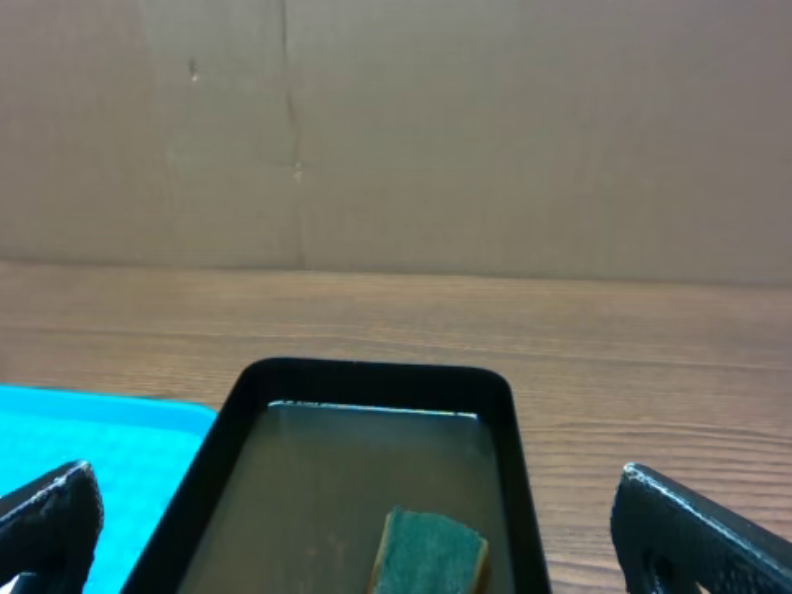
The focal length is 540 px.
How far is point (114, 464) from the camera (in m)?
0.35
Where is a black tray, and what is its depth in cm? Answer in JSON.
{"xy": [345, 439], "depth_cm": 36.7}
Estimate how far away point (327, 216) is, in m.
0.61
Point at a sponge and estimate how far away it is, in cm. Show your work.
Position in the image: (433, 550)
Edges: (380, 550), (487, 550)
Span in the image = 487 - 380 = 107 px
True span ≈ 5.2 cm
Distance from the camera = focal length · true span / span in the image = 540 · 5.2 / 107 = 26.2 cm
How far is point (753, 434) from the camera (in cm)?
36.7
